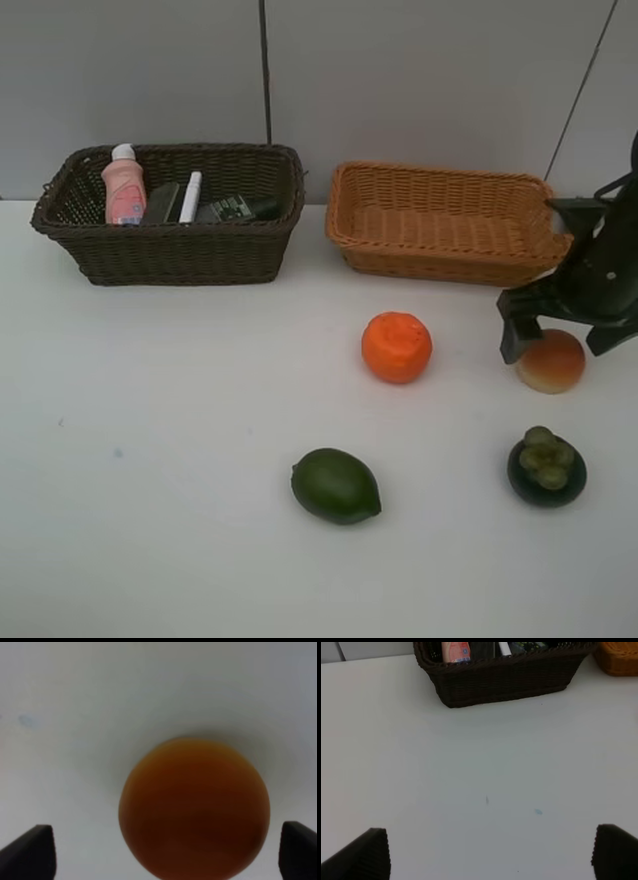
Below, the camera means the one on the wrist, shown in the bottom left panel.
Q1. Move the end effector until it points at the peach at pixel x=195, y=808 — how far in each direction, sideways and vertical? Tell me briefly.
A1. I'd say 1.4 centimetres to the right and 0.2 centimetres up.

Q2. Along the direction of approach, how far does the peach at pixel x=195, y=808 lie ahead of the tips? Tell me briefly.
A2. Approx. 1.8 centimetres.

